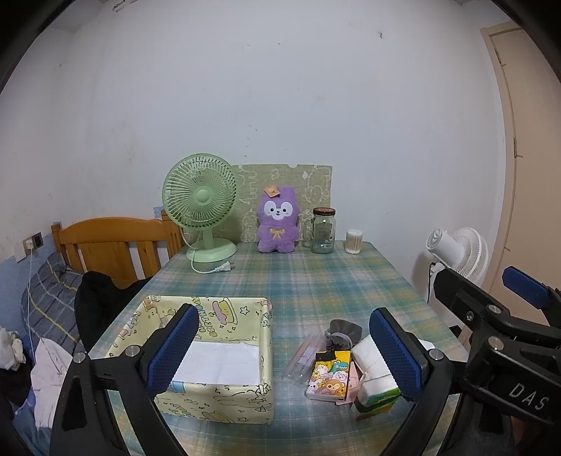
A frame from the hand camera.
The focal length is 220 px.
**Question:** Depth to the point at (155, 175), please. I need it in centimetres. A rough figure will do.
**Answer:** 69 centimetres

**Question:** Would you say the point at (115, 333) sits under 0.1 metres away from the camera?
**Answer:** no

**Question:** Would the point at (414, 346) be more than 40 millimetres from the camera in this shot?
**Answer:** yes

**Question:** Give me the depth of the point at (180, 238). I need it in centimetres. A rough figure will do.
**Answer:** 76 centimetres

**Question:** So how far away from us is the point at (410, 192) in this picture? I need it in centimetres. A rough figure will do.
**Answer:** 75 centimetres

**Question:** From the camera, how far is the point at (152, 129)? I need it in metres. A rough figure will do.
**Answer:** 0.63 metres

